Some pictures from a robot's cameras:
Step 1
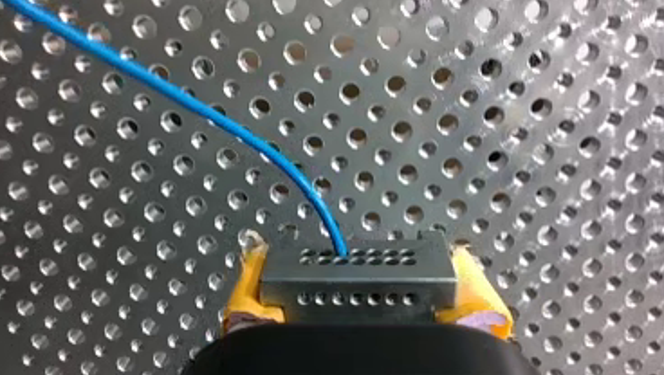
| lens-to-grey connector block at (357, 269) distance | 4.9 inches. |
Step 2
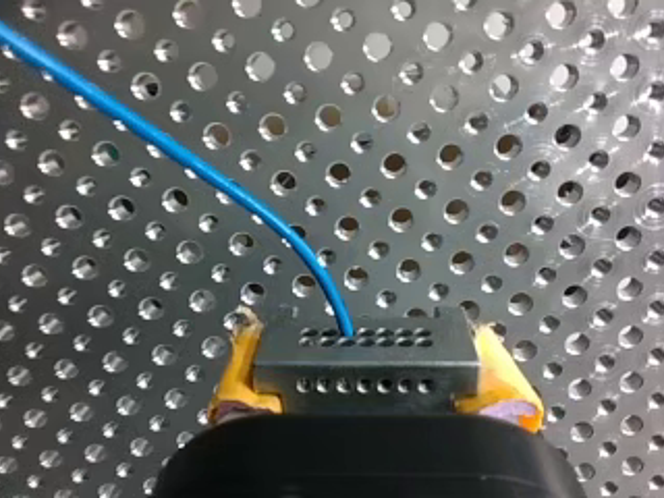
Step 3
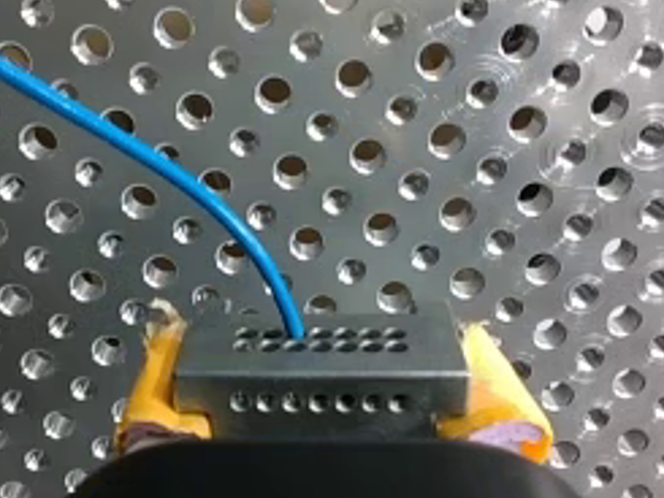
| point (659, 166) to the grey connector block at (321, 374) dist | 5.1 inches. |
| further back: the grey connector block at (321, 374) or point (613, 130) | Point (613, 130). |
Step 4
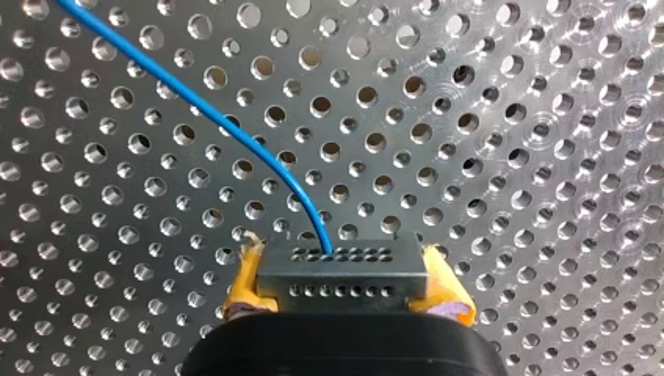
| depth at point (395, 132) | 7.9 inches. |
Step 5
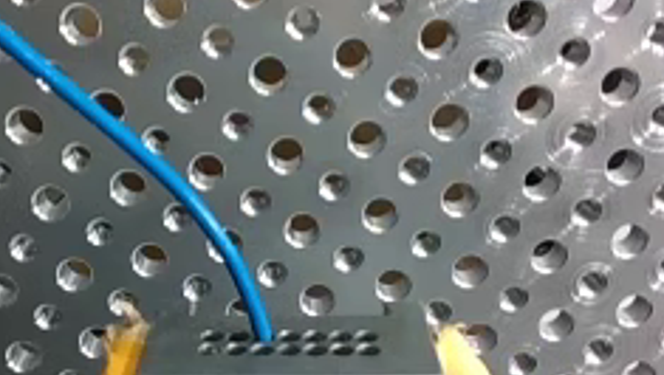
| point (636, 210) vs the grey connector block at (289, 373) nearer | The grey connector block at (289, 373). |
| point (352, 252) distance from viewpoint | 8.6 inches. |
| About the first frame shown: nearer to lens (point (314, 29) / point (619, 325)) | Point (314, 29). |
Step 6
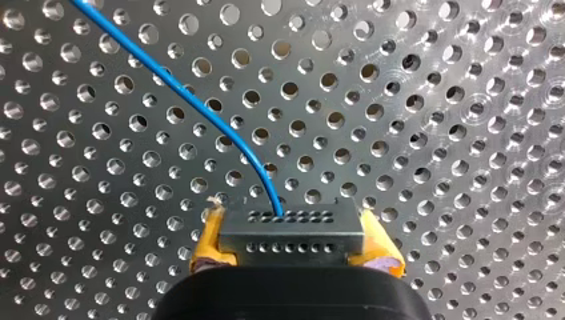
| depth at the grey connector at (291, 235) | 4.7 inches. |
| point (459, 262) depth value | 9.3 inches. |
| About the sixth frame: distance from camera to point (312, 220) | 4.9 inches. |
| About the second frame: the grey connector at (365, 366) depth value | 4.7 inches. |
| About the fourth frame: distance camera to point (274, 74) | 7.5 inches. |
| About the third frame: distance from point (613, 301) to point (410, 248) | 2.3 inches. |
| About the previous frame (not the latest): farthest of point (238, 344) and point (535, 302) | Point (535, 302). |
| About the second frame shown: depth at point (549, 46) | 8.1 inches. |
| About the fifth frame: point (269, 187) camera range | 8.2 inches. |
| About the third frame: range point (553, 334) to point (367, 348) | 4.6 inches. |
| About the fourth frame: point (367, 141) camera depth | 8.0 inches. |
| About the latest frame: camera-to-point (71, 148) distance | 8.3 inches. |
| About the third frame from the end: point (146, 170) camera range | 8.1 inches. |
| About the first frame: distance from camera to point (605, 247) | 9.9 inches. |
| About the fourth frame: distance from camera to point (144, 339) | 9.4 inches. |
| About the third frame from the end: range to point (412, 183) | 8.3 inches. |
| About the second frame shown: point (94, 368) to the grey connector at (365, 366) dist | 6.6 inches. |
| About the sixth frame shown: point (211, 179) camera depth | 8.5 inches. |
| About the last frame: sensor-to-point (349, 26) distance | 7.4 inches. |
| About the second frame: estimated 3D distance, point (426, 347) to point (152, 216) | 5.5 inches. |
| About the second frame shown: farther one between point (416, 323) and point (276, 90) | Point (276, 90). |
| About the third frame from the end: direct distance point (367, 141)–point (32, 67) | 5.5 inches. |
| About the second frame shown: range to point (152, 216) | 9.0 inches. |
